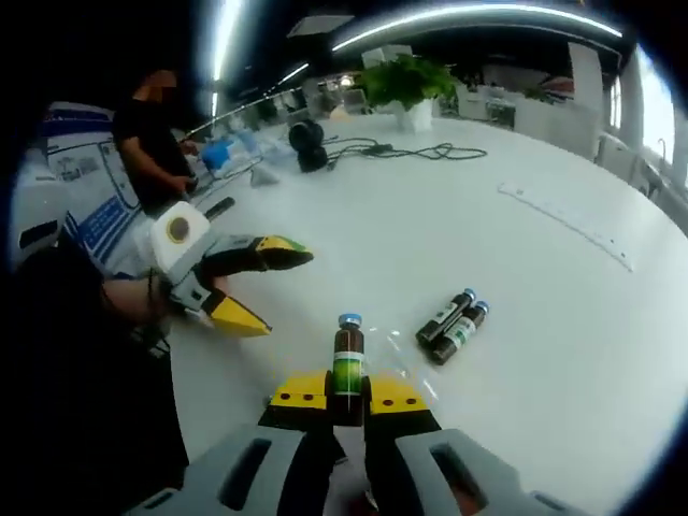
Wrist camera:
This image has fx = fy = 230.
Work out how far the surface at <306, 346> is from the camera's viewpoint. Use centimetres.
19.9 cm
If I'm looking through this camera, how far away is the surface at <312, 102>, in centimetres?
408.1 cm
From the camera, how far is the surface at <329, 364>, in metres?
0.182 m
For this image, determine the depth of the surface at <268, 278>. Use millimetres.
280 mm
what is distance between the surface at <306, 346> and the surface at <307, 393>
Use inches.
4.9 in
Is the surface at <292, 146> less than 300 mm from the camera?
nope
